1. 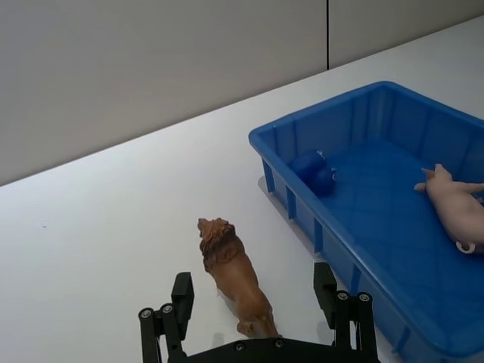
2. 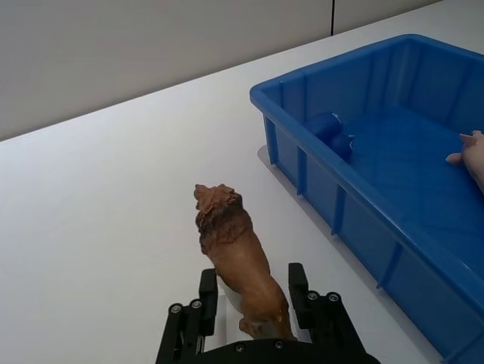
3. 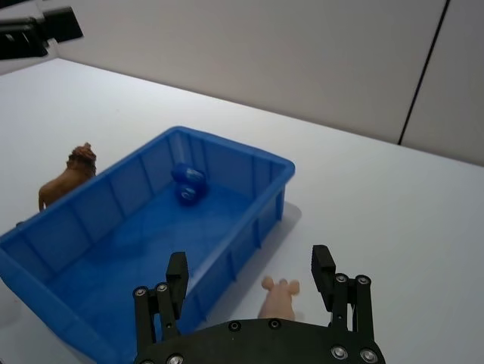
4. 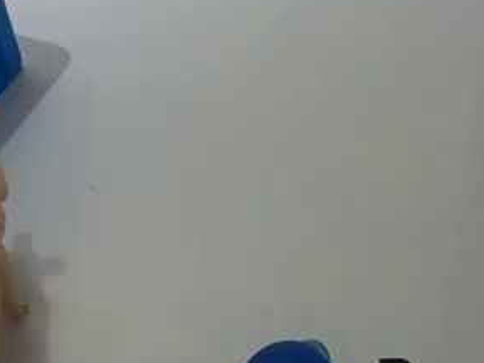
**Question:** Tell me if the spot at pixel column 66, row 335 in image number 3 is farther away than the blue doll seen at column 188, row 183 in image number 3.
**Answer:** nope

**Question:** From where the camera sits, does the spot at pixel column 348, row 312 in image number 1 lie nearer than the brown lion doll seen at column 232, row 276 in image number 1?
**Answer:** yep

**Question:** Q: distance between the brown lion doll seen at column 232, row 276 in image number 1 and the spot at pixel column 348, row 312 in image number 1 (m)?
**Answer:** About 0.079 m apart.

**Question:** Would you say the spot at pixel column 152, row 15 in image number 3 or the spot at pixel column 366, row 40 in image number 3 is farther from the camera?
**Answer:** The more distant is the spot at pixel column 152, row 15 in image number 3.

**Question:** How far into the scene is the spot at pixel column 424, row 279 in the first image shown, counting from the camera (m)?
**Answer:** About 0.223 m.

